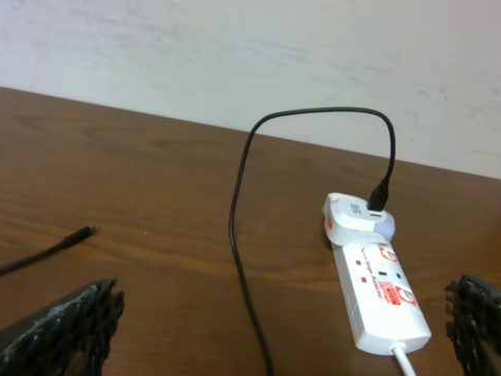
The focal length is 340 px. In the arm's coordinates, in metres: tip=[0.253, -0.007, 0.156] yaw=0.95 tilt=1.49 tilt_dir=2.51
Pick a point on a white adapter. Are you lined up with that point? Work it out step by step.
White adapter: at (387, 322)
Going straight down, the gripper lands: below the picture
Offset right in the picture ≈ 0.119 m
Offset up in the picture ≈ 0.128 m
Picture right, in the arm's axes = (cos(yaw), sin(yaw)) = (cos(0.95), sin(0.95)) = (0.582, 0.813)
Picture up, in the arm's axes = (-sin(yaw), cos(yaw)) = (-0.813, 0.582)
Move = offset right × picture right + offset up × picture up = 0.119 × (0.582, 0.813) + 0.128 × (-0.813, 0.582) = (-0.035, 0.171) m
New position = tip + move = (0.253, -0.007) + (-0.035, 0.171) = (0.218, 0.164) m
Length of the move = √((-0.035)² + 0.171²) = 0.175 m
Lined up (within 0.02 m)? 0.175 ≥ 0.02, so no
